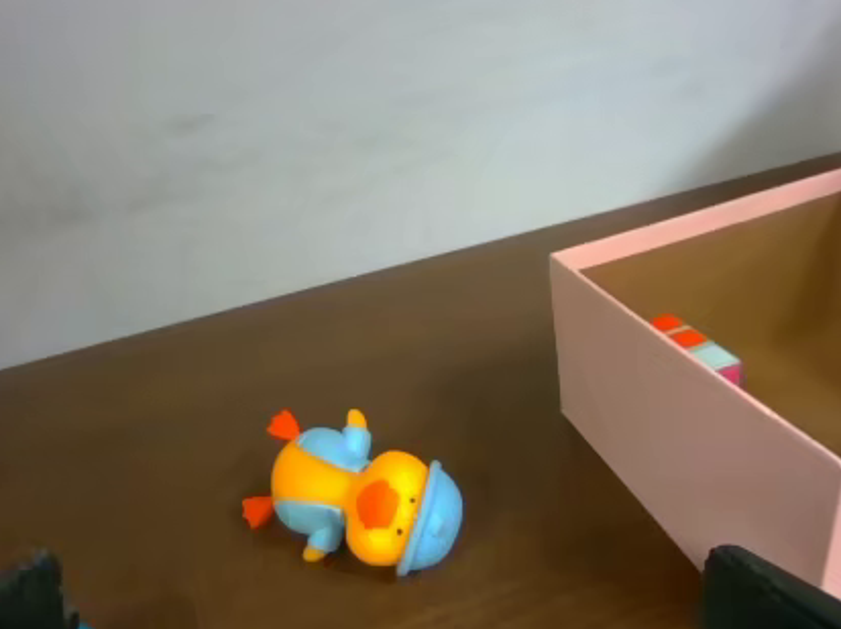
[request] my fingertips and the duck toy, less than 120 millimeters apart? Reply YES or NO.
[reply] NO.
